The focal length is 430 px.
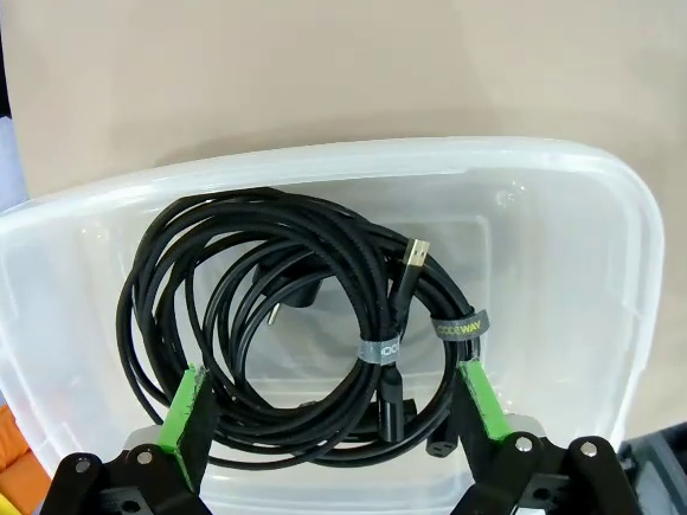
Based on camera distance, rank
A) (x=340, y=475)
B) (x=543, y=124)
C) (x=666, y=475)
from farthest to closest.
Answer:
(x=666, y=475) → (x=340, y=475) → (x=543, y=124)

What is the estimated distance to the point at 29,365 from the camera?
0.669 feet

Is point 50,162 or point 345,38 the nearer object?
point 345,38

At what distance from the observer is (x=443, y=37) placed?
21.6 cm

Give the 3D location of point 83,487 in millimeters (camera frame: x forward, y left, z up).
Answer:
(75, 59, -52)

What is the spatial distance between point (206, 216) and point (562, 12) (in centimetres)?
23.2

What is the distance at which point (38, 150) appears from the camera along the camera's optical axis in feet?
0.844

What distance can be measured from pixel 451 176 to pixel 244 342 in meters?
0.146

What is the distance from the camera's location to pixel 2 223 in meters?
0.154

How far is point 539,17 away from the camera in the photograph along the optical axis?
20.4cm

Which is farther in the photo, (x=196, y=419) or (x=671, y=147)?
(x=671, y=147)

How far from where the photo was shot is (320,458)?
223 millimetres

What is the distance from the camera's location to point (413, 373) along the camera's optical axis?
287 millimetres

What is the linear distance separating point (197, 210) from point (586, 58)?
23.7cm

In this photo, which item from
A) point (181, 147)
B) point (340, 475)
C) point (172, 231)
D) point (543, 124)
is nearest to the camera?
point (172, 231)

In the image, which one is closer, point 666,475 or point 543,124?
point 543,124

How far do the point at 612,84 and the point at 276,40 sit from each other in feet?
0.668

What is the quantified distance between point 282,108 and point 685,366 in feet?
1.210

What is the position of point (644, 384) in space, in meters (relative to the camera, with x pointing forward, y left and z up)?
(0.280, -0.246, -0.102)

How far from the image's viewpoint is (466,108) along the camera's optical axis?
228 millimetres

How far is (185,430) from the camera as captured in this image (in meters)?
0.106

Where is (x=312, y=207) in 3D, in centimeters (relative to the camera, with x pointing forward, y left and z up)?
(19.7, 1.4, 2.3)

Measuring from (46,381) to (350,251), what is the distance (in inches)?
8.12
